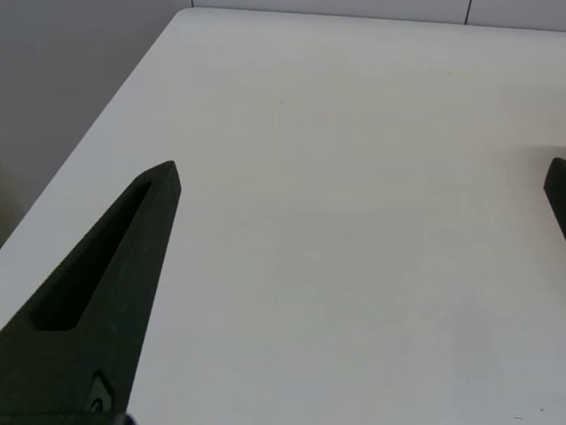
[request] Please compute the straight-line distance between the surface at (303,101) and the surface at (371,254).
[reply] Roughly 22.3 cm in a straight line.
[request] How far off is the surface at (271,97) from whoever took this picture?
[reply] 52.6 cm.
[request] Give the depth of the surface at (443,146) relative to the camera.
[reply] It's roughly 46.1 cm from the lens.
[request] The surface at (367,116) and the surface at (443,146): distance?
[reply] approx 8.6 cm
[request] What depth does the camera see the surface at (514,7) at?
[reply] About 65.3 cm from the camera.
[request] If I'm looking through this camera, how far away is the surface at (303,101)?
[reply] I'd estimate 52.1 cm.
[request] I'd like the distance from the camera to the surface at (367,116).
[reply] Close to 49.9 cm.
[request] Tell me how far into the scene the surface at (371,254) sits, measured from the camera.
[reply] Depth: 36.3 cm.
